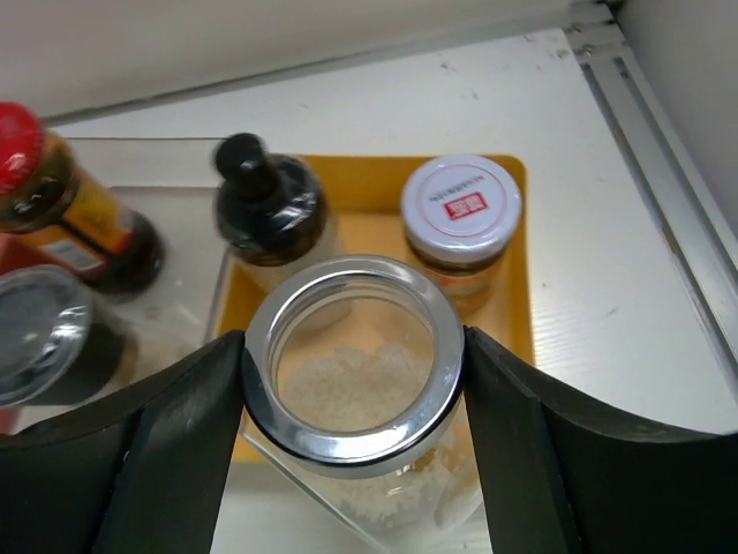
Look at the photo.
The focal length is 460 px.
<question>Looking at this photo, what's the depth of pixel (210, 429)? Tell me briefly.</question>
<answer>Seen from the camera, pixel (210, 429) lies at a depth of 113 millimeters.</answer>
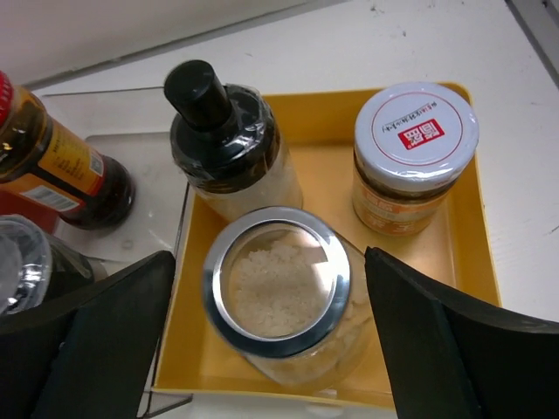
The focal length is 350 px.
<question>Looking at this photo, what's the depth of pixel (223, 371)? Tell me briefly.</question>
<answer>Seen from the camera, pixel (223, 371) lies at a depth of 239 millimeters.</answer>
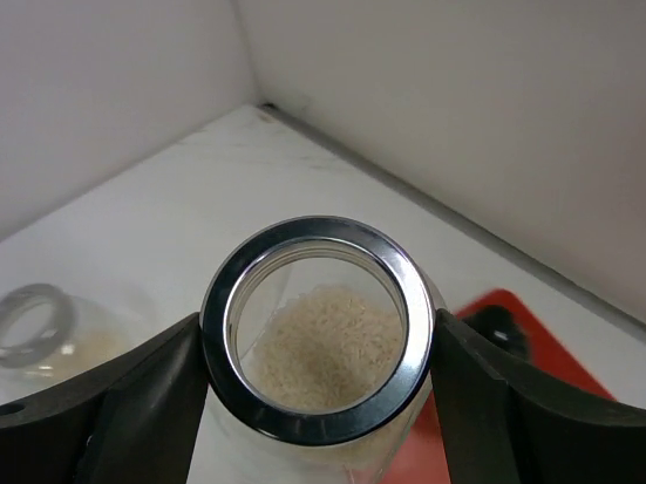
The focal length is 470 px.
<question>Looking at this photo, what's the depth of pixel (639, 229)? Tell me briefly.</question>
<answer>Seen from the camera, pixel (639, 229) lies at a depth of 362 millimeters.</answer>
